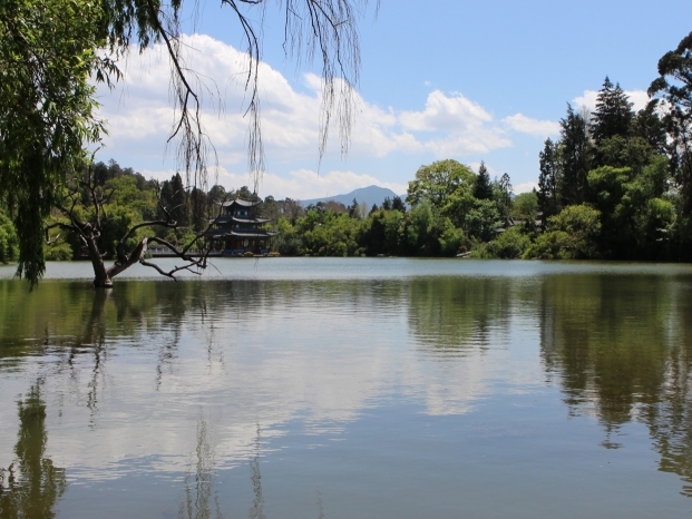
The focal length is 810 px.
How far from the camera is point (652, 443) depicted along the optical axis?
7.43 meters

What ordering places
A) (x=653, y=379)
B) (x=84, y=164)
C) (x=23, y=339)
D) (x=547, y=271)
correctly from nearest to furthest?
(x=84, y=164)
(x=653, y=379)
(x=23, y=339)
(x=547, y=271)

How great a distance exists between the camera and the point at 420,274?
47.2 metres

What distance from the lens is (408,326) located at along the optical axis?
710 inches

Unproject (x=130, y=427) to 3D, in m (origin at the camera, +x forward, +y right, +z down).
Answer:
(8.57, -2.19, 1.72)

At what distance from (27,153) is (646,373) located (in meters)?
8.41

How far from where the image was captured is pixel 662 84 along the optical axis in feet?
212

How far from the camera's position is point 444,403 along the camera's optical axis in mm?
9471

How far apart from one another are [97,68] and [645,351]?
33.7 feet

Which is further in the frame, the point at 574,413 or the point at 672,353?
the point at 672,353

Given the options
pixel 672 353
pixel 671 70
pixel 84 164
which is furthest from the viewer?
pixel 671 70

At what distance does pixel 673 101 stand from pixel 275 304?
51525 millimetres

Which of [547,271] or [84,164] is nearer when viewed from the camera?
[84,164]

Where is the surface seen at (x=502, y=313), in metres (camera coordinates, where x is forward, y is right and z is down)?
(20.93, 4.08, 1.41)

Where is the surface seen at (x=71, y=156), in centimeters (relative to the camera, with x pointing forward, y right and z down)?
(659, -215, -81)

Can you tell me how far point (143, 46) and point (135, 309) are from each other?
17.5 meters

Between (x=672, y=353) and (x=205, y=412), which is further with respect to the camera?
(x=672, y=353)

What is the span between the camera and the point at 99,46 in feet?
21.8

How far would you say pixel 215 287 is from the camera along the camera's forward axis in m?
33.7

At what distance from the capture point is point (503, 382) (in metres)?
10.8

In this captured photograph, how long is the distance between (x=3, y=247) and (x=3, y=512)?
61.7m

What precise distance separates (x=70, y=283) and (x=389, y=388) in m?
28.7

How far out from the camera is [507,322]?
61.2ft
